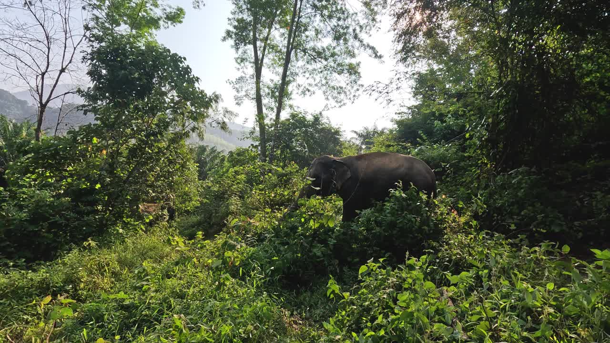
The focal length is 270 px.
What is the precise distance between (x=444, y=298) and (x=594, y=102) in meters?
4.90

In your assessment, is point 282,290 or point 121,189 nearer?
point 282,290

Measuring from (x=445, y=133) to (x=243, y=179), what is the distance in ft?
32.7

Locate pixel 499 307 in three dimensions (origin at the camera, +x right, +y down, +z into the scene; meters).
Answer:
(1.49, 1.04, 2.10)

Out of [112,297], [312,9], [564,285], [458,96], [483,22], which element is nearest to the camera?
[564,285]

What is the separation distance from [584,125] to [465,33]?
3.46 meters

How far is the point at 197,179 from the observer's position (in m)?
8.46

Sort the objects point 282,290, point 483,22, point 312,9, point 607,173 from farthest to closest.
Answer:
1. point 312,9
2. point 483,22
3. point 607,173
4. point 282,290

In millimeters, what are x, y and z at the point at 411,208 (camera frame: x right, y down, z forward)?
(1602, 553, 4113)

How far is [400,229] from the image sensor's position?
4.00 meters

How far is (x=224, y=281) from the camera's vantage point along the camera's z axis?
327 cm

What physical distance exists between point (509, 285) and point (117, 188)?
6.94 m

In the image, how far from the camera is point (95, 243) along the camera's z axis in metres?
4.69

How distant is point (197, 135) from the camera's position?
880cm

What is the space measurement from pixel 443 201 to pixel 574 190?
2.07m

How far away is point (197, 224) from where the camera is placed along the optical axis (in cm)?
912

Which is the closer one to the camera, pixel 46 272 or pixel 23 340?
pixel 23 340

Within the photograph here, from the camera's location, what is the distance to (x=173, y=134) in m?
7.34

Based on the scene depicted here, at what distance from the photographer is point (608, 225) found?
3732 mm

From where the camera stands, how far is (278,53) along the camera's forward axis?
14.6 metres

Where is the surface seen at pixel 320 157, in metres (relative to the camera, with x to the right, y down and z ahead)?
(0.37, -0.33, 6.54)

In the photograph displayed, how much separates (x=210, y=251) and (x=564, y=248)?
13.4 feet

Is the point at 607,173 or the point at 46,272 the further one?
the point at 607,173
